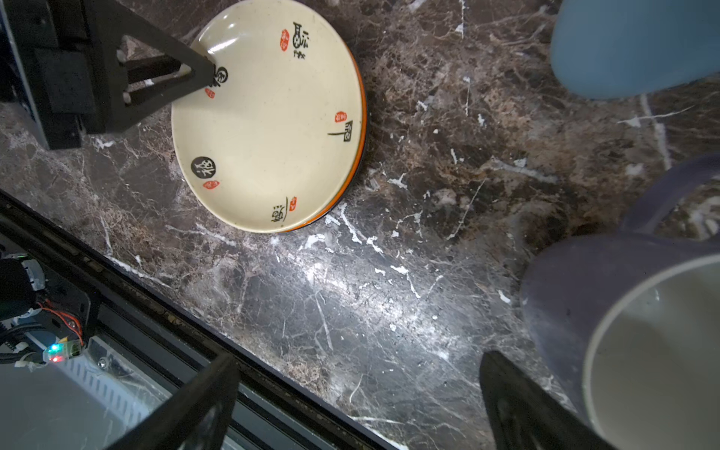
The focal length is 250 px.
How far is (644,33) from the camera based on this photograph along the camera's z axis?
90 mm

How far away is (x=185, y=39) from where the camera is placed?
8.94 inches

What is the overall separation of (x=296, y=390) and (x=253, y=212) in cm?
15.6

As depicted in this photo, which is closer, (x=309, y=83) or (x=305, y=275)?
(x=309, y=83)

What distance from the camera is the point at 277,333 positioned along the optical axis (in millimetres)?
226

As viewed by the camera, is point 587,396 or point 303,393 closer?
point 587,396

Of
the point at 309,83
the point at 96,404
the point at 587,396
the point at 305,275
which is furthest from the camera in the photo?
the point at 96,404

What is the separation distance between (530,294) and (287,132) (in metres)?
0.196

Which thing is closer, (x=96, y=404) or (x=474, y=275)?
(x=474, y=275)

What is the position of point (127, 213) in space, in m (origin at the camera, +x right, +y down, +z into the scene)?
(-0.242, -0.009, 0.262)

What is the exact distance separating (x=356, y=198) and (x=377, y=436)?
18.5 cm

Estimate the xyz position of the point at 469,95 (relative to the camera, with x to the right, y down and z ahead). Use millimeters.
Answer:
(75, -81, 172)

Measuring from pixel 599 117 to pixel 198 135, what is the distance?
282 mm

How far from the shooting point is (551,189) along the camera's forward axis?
164 millimetres

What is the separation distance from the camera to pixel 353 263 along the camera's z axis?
0.202m

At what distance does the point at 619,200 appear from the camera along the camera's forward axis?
0.155 m

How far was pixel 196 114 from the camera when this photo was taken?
0.202 m

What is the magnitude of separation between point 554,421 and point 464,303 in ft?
0.408

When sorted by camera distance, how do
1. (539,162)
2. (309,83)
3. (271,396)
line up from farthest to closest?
1. (271,396)
2. (309,83)
3. (539,162)

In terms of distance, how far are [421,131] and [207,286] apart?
9.18 inches

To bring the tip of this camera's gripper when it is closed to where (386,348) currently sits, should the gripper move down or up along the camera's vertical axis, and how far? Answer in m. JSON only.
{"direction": "down", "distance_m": 0.043}

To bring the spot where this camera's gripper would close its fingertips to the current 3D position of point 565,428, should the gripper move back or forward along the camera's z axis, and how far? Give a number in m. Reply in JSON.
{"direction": "back", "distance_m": 0.034}

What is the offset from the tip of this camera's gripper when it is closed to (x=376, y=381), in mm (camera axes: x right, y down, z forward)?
(15, 70, 111)

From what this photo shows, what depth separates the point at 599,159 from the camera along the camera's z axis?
156 millimetres

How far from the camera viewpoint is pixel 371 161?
19.3 centimetres

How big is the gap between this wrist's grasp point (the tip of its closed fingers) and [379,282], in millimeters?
105

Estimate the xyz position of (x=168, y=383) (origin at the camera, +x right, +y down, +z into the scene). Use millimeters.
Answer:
(-198, 155, 261)
